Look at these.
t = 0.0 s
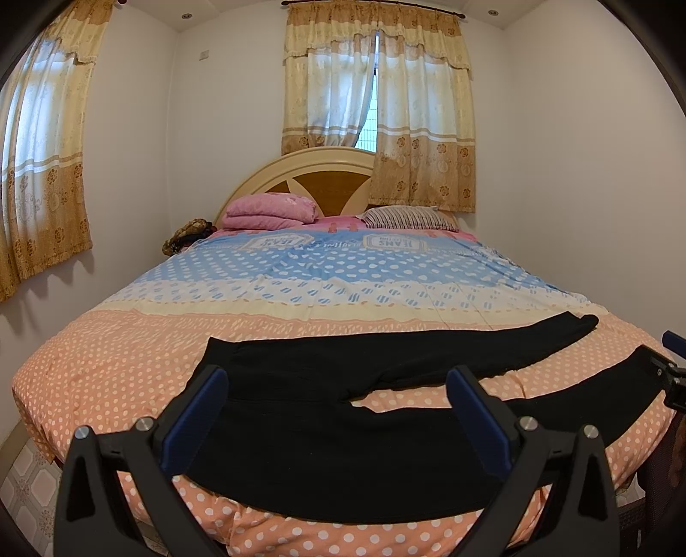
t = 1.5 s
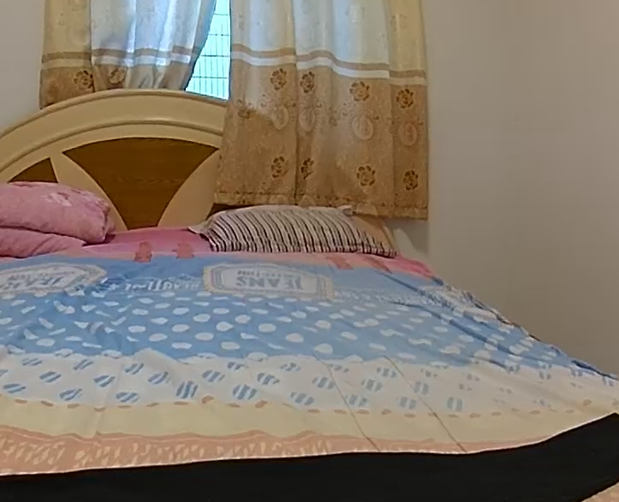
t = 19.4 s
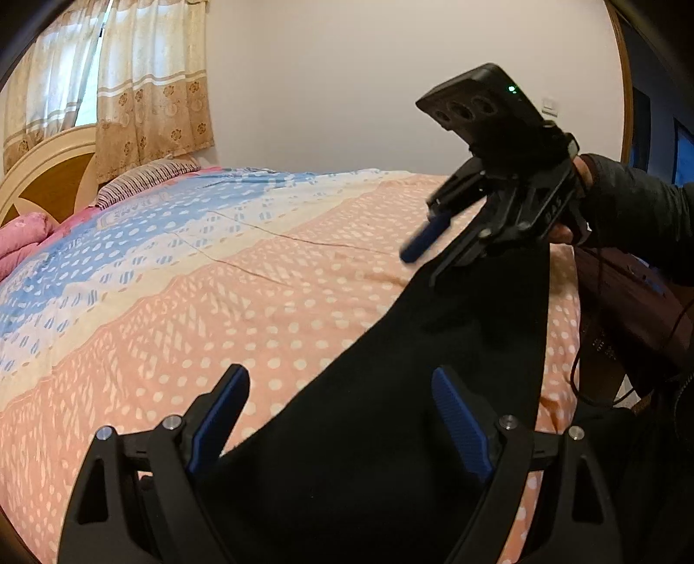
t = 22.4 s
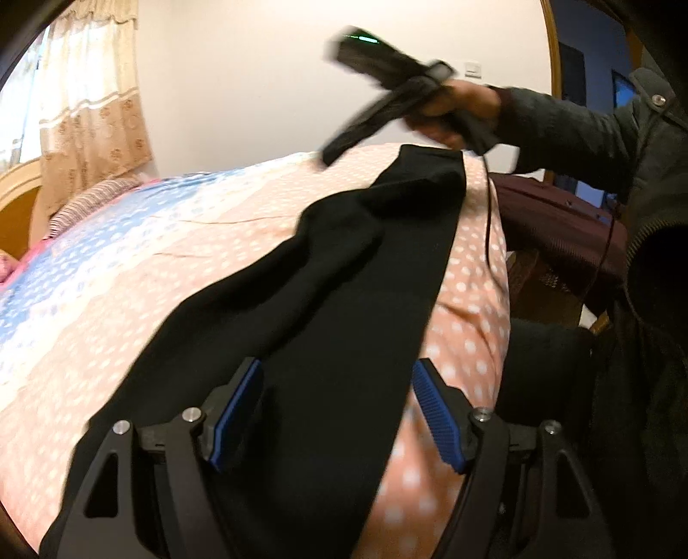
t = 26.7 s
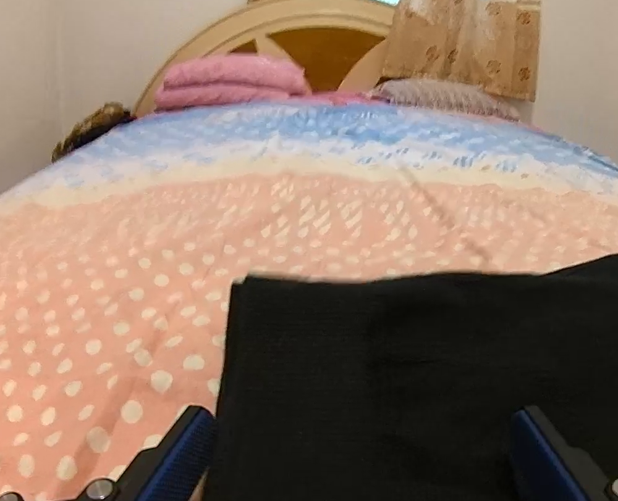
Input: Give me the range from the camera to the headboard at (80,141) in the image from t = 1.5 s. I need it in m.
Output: 1.75
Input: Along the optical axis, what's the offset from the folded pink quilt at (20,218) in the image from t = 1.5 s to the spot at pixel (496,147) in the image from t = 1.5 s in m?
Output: 0.81
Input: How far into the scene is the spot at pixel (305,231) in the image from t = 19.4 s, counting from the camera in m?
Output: 0.40
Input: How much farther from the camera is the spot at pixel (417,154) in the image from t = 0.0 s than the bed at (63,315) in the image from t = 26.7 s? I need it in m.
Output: 1.43
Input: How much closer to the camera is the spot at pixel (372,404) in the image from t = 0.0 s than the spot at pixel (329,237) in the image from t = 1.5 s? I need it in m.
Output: 1.40
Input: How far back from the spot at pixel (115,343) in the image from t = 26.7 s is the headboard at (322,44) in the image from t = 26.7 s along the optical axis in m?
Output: 1.43
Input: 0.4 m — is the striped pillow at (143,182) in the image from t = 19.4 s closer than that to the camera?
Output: No.
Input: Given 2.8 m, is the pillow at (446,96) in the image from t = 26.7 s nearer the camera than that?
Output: Yes.
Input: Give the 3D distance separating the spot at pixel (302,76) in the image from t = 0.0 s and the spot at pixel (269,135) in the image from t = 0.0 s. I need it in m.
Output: 0.54
